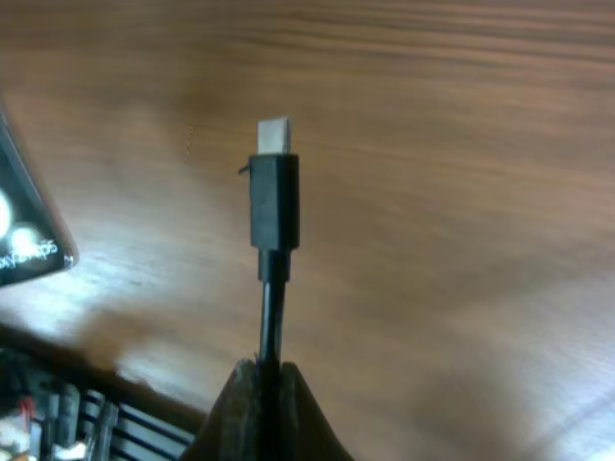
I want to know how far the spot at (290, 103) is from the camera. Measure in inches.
12.8 in or so.

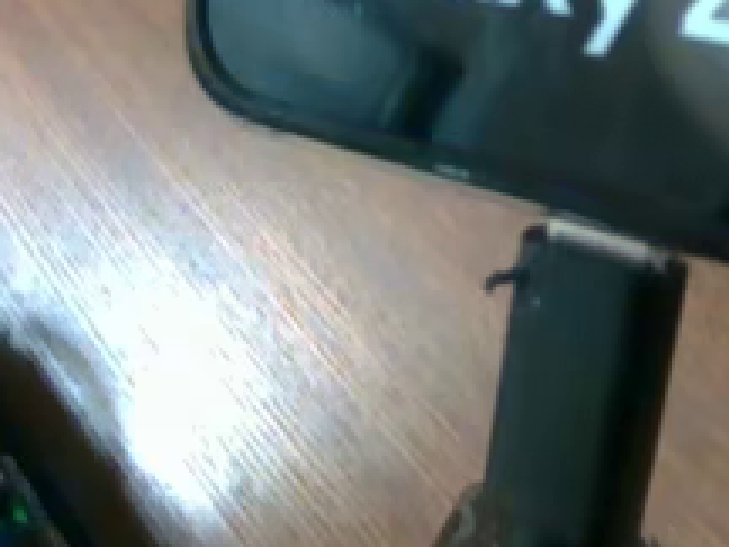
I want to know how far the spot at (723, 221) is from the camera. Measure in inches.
2.3 in or so.

